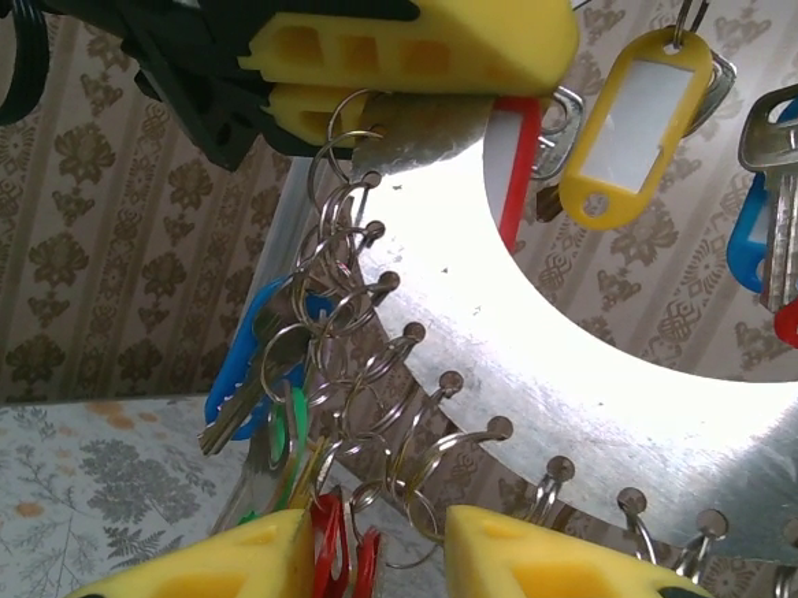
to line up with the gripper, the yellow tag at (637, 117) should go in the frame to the left.
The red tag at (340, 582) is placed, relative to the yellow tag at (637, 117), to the left in this shot.
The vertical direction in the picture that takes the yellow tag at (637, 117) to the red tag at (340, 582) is down.
